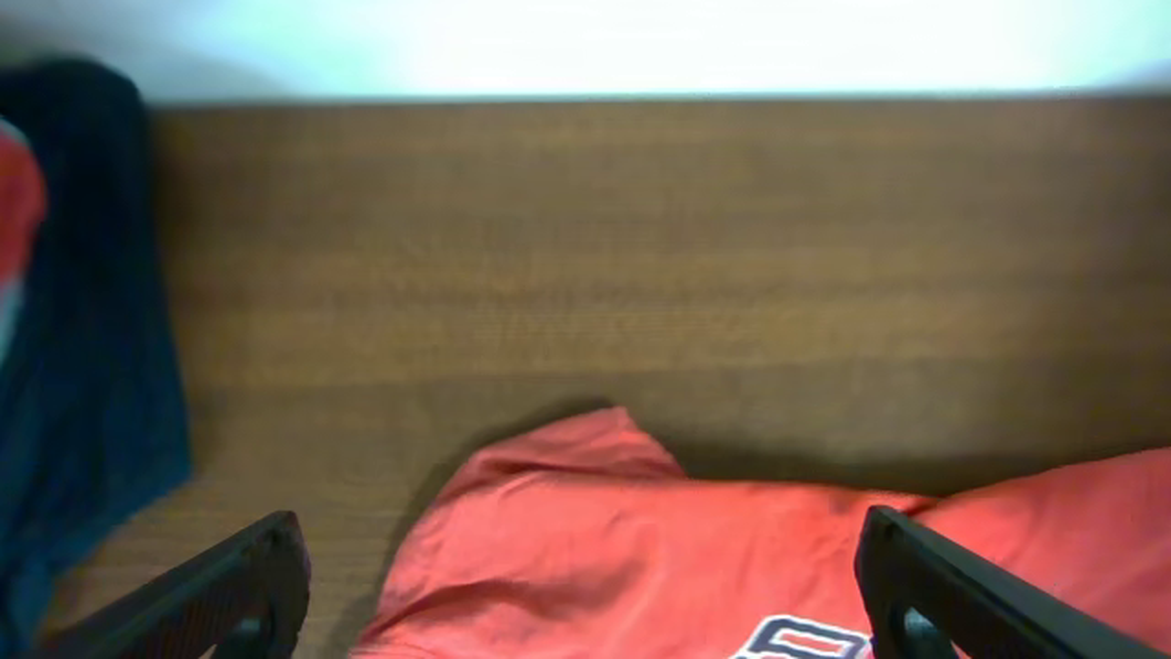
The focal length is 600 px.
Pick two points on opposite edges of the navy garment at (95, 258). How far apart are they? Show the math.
Real size ≈ 22.4 cm
Edge pixels: (95, 64), (95, 548)
Size in pixels = 548 − 64 = 484 px
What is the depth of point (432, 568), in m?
0.25
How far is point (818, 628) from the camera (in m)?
0.24
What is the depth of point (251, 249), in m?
0.29
